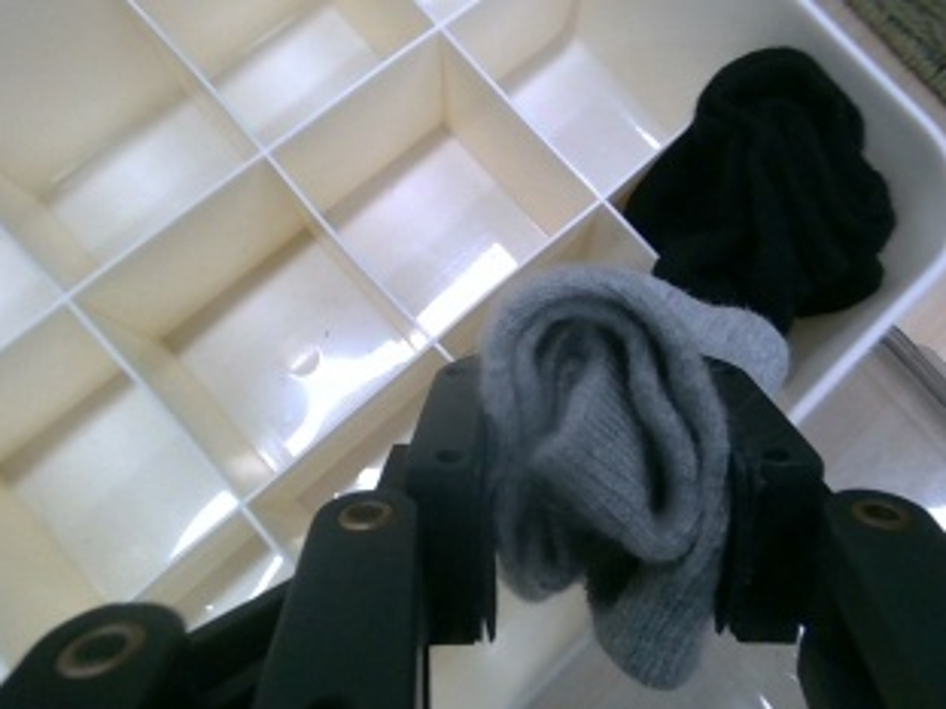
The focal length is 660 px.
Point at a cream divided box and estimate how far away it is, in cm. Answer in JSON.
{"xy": [220, 205], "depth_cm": 16.6}
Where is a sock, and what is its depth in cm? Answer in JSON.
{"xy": [758, 205], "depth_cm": 14.7}
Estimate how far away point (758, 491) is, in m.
0.073
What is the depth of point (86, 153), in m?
0.201
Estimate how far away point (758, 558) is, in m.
0.076
